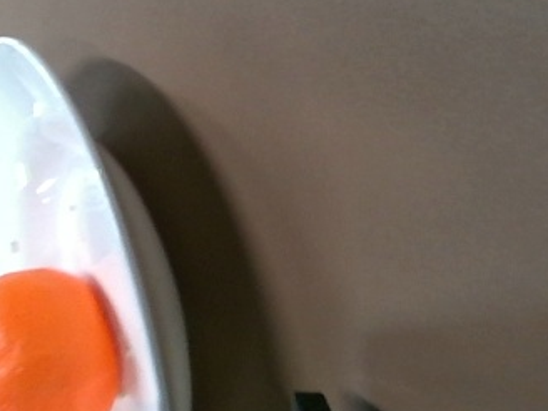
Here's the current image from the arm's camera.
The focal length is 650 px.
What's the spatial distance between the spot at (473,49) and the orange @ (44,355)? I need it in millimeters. 191 millimeters
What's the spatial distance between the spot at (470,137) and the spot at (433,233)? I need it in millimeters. 20 millimeters
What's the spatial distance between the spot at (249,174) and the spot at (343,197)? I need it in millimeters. 35 millimeters
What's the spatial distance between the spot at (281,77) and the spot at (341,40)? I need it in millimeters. 22 millimeters
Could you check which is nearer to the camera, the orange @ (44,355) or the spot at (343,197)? the spot at (343,197)
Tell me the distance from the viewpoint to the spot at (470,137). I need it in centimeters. 11.6 centimeters
